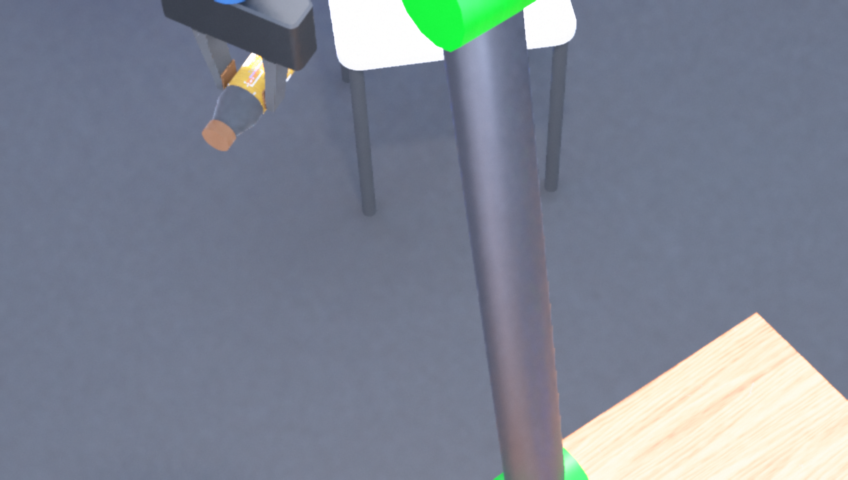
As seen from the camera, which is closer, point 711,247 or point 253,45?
point 253,45

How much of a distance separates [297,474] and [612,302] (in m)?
0.699

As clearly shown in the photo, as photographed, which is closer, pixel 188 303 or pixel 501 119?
pixel 501 119

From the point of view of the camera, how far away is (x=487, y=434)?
8.567ft

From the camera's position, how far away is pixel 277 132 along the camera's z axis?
10.073ft

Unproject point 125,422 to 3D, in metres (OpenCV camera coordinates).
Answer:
(-0.555, 0.339, 2.648)

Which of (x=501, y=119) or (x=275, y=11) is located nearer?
(x=501, y=119)

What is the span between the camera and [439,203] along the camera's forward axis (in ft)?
9.645

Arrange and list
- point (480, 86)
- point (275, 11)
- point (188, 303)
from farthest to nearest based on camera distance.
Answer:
point (188, 303) → point (275, 11) → point (480, 86)

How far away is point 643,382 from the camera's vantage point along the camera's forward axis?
8.754 ft

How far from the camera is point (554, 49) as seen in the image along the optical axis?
2.625 m

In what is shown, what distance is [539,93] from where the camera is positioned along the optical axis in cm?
311.7

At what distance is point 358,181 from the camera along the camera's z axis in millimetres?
2981

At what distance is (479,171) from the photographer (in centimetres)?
101.0

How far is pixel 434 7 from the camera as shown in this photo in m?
0.901

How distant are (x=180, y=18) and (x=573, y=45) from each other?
1.978 metres

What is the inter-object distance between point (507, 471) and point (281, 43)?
43.6cm

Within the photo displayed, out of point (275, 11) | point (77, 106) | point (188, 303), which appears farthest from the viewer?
point (77, 106)

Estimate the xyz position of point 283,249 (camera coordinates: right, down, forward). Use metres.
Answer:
(-0.284, 0.019, 2.880)

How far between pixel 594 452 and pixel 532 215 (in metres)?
0.560

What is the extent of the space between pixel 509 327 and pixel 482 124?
0.215 metres

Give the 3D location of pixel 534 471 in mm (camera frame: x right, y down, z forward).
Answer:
(99, 207, 1272)

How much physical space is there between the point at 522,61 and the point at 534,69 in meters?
2.230
